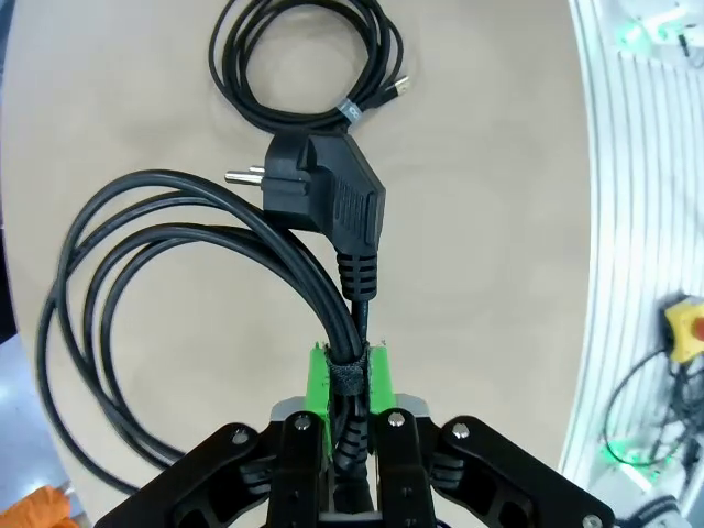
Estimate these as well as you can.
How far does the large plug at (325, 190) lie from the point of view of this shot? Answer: Around 12.4 centimeters
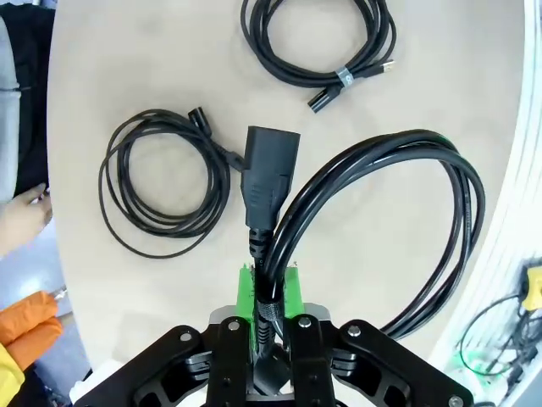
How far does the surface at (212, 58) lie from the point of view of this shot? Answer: Around 28.9 centimeters
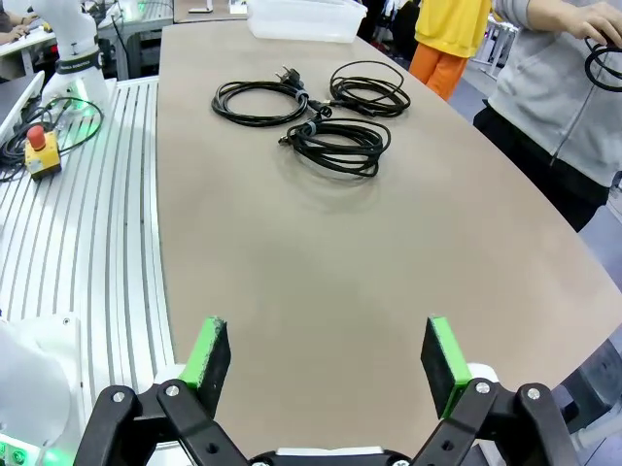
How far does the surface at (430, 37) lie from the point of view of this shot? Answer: Around 160.8 centimeters
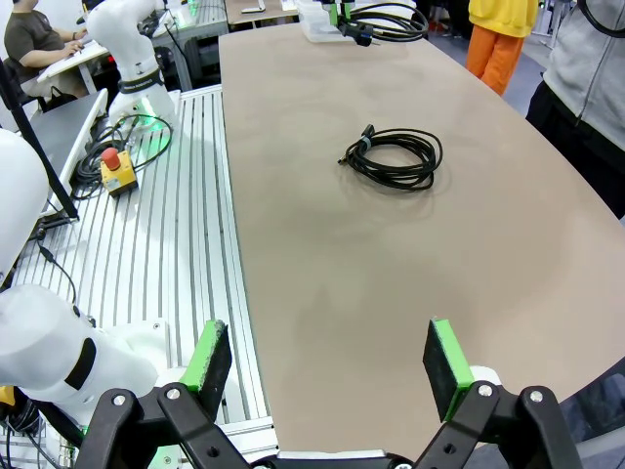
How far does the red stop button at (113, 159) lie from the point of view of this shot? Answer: Around 67.4 centimeters
